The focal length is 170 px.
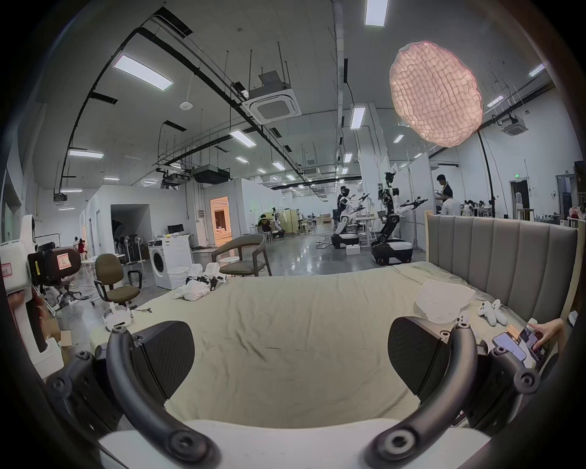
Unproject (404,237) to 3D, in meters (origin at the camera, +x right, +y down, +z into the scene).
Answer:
(2.723, 0.060, 3.680)

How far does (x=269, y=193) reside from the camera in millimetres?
8261

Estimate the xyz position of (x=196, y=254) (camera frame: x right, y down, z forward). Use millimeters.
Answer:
(-3818, 773, 6161)

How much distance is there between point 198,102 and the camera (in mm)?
4073

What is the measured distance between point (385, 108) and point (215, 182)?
26.969 feet

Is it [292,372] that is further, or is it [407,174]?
[407,174]

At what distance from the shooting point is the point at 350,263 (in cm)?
298.7

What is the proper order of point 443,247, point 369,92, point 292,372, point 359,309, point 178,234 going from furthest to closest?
point 369,92
point 178,234
point 443,247
point 359,309
point 292,372

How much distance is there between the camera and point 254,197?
25.834ft

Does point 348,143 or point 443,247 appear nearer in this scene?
point 443,247

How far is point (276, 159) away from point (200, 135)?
148.31 inches

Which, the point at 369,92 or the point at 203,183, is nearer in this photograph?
the point at 369,92

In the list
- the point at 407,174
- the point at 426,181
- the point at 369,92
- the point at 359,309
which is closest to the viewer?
the point at 359,309

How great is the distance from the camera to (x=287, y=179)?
827.5cm

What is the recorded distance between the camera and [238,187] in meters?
7.389

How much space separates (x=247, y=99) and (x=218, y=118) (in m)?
3.728

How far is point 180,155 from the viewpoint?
16.395ft

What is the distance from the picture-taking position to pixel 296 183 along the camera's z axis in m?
8.020

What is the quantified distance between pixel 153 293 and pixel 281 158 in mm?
7617

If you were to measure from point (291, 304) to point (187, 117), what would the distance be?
7279 mm

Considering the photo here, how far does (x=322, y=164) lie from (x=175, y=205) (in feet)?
24.595

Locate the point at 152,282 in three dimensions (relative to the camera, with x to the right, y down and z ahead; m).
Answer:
(-3.001, 1.019, 2.800)

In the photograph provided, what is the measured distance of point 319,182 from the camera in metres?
7.891
